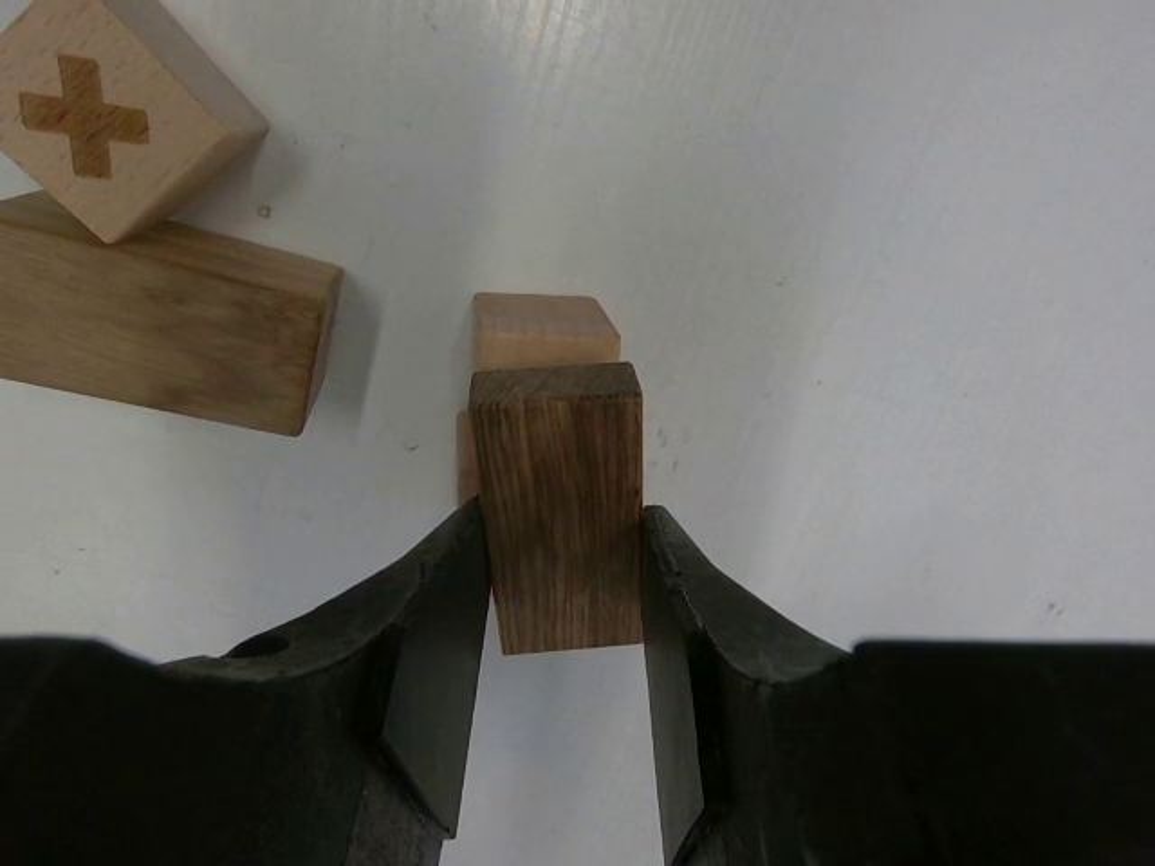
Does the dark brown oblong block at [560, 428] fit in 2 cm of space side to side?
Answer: No.
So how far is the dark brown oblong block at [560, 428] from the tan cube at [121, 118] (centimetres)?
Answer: Approximately 9 cm.
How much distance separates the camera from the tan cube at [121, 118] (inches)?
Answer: I'd estimate 4 in.
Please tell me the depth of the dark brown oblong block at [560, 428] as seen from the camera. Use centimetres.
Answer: Somewhere near 13 cm.
